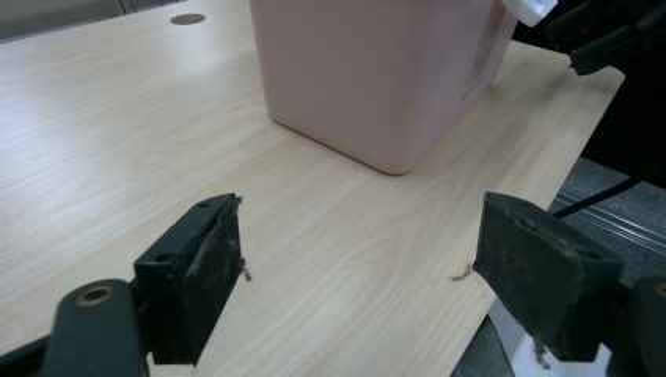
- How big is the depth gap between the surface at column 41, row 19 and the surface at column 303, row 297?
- ~100.0 centimetres
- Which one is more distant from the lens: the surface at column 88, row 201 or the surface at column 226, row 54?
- the surface at column 226, row 54
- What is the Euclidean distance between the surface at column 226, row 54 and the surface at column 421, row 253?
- ~34.4 centimetres
